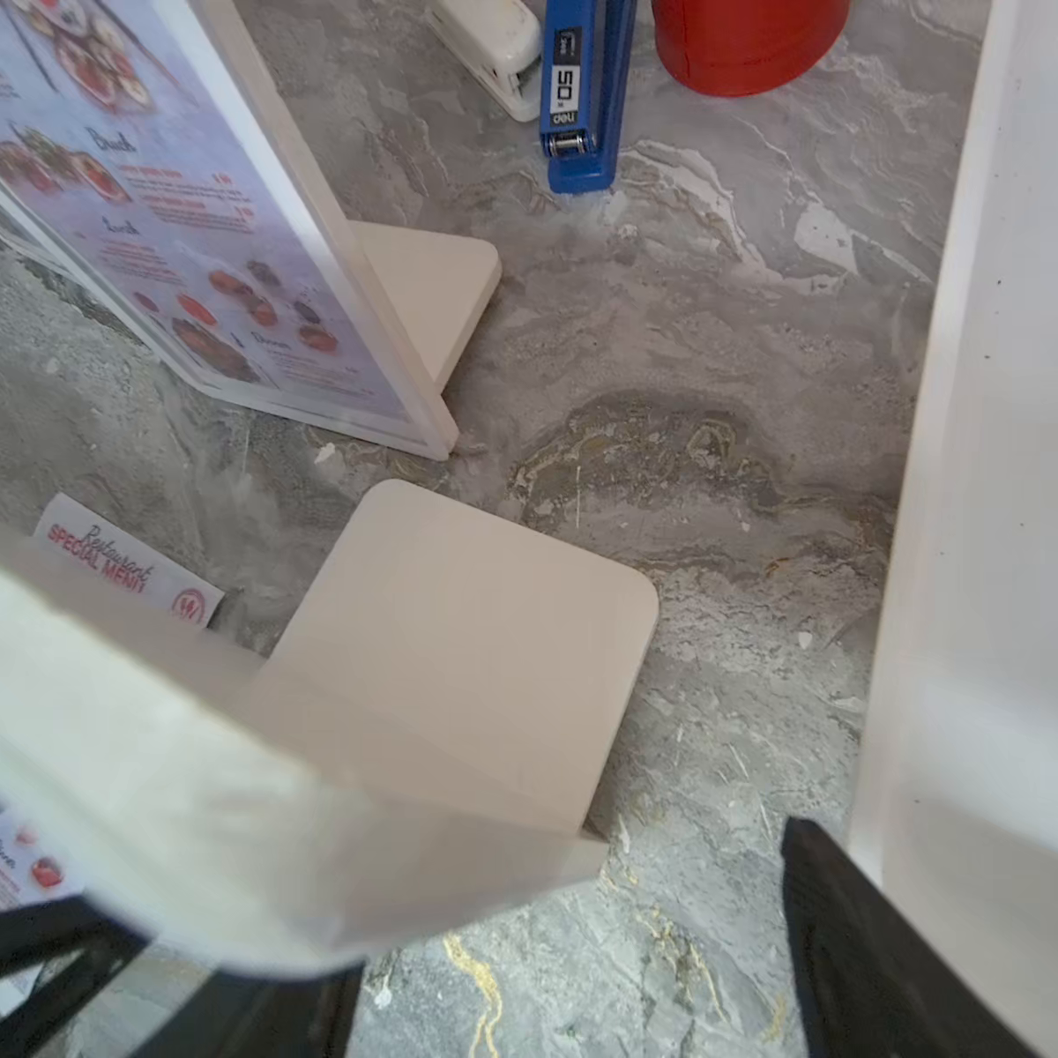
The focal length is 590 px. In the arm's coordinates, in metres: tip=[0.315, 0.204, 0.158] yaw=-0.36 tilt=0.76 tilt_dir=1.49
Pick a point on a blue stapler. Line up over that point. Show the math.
Blue stapler: at (584, 92)
Spot straight below the gripper: (683, 761)
Gap right in the image ≈ -0.028 m
Gap up in the image ≈ 0.266 m
Image right, in the arm's axes = (cos(yaw), sin(yaw)) = (cos(-0.36), sin(-0.36)) = (0.936, -0.352)
Image up, in the arm's axes = (-sin(yaw), cos(yaw)) = (0.352, 0.936)
Move = gap right × image right + gap up × image up = -0.028 × (0.936, -0.352) + 0.266 × (0.352, 0.936) = (0.067, 0.259) m
New position = tip + move = (0.315, 0.204) + (0.067, 0.259) = (0.382, 0.463) m
Length of the move = √(0.067² + 0.259²) = 0.268 m
Lined up before moving (within 0.02 m)? 0.268 ≥ 0.02, so no
